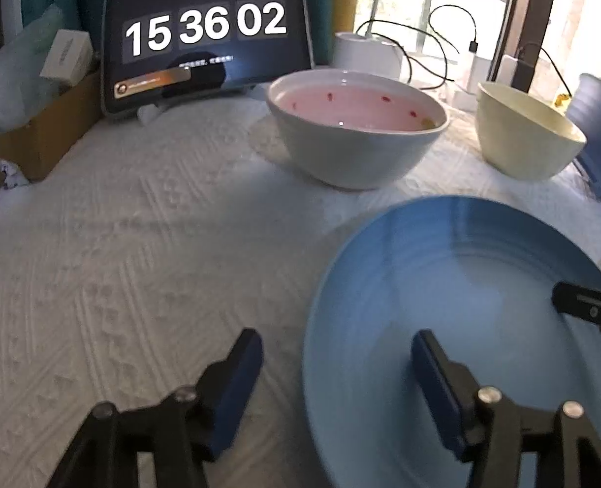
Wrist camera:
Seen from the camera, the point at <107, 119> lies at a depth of 29.3 cm.
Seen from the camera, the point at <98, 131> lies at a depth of 27.2 cm.
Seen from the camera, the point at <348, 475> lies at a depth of 7.3 cm.
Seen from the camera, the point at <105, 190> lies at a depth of 19.7 cm.
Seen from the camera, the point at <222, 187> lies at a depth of 19.5 cm.
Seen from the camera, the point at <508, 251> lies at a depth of 15.1 cm.
